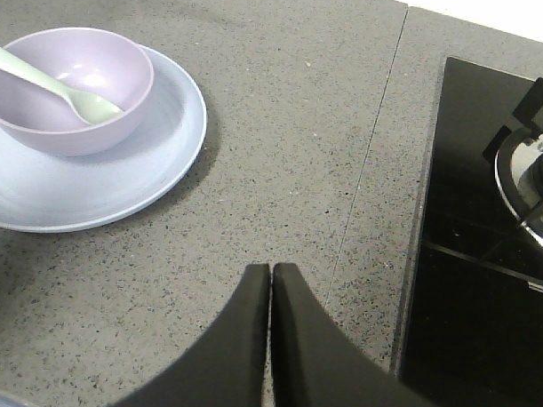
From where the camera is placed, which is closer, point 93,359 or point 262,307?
point 262,307

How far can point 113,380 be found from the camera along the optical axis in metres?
0.278

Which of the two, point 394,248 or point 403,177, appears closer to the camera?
point 394,248

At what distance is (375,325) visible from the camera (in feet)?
1.046

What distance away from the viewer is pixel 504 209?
39.6 cm

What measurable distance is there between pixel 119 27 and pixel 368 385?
20.44 inches

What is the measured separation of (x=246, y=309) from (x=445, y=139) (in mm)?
401

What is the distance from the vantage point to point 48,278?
1.020 ft

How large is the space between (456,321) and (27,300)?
297 millimetres

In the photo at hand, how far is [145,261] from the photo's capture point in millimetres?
327

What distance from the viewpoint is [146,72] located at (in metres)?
0.400

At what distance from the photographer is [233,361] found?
0.073 meters

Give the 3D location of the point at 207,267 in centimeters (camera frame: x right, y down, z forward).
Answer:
(-4.8, 4.7, 33.0)

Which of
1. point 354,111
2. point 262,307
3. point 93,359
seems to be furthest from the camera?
point 354,111

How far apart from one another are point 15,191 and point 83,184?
0.160 feet

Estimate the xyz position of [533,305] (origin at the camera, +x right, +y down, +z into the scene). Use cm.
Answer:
(20.2, 7.8, 34.5)

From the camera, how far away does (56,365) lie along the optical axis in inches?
10.97

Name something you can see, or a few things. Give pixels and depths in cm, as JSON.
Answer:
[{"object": "burner", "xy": [531, 177], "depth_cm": 41.3}, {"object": "plate", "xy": [158, 142], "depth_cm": 39.4}]
